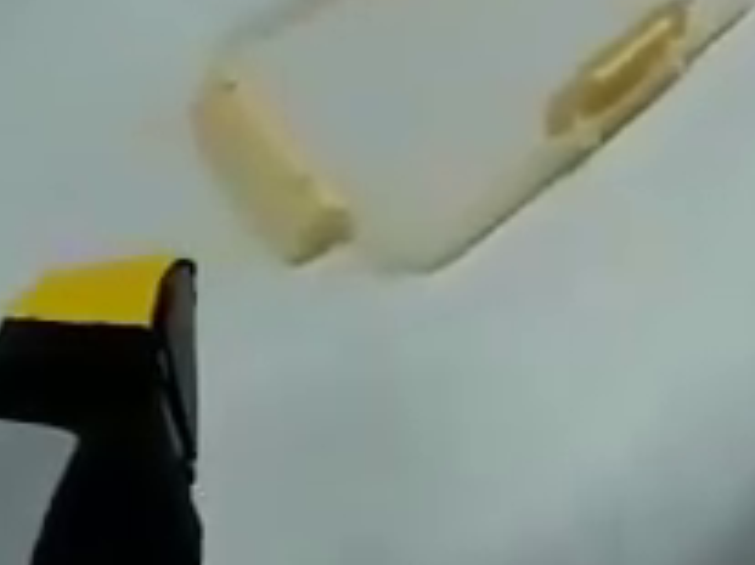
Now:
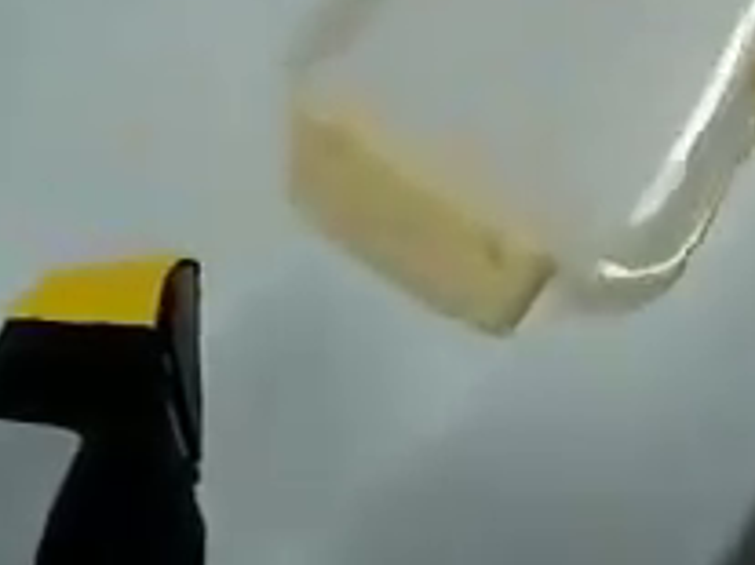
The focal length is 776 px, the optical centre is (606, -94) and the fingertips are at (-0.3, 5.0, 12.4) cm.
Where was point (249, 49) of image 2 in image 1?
[188, 39]
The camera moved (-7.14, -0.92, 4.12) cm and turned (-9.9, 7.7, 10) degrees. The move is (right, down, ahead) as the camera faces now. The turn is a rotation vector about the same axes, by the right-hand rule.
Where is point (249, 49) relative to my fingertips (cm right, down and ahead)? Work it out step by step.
Match in image 1: (188, 39)
Lens distortion: too large to triangulate
Depth ≈ 18.5 cm
Right of the camera ≈ -9.3 cm
Down from the camera ≈ 3.7 cm
Offset = (right, down, depth) - fingertips = (-9.3, 3.7, 18.5) - (-0.3, 5.0, 12.4) = (-9.0, -1.3, 6.1) cm
Is that point where the fingertips would close? no
